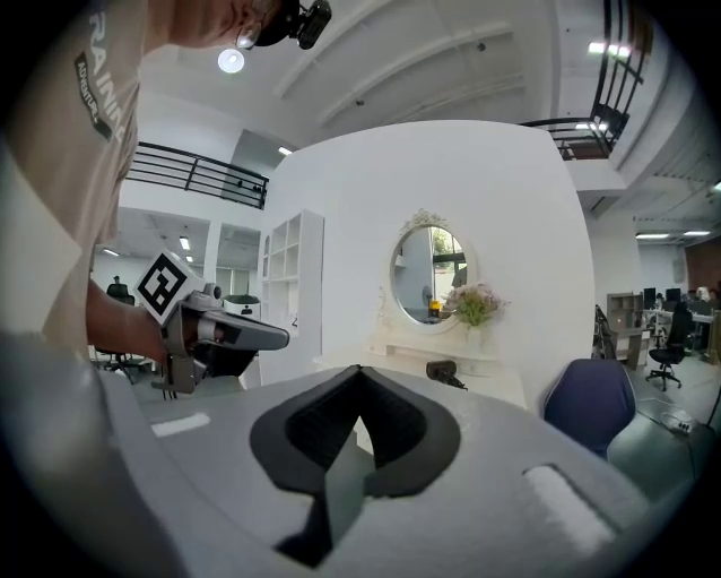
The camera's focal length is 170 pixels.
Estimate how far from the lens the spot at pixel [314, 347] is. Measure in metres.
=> around 1.483 m
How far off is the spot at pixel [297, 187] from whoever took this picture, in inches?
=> around 81.7 in
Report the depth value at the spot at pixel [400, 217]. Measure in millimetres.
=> around 1033 mm
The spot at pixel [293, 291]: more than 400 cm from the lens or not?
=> nope
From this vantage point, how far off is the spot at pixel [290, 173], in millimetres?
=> around 2290 mm
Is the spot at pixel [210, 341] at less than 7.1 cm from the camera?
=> nope
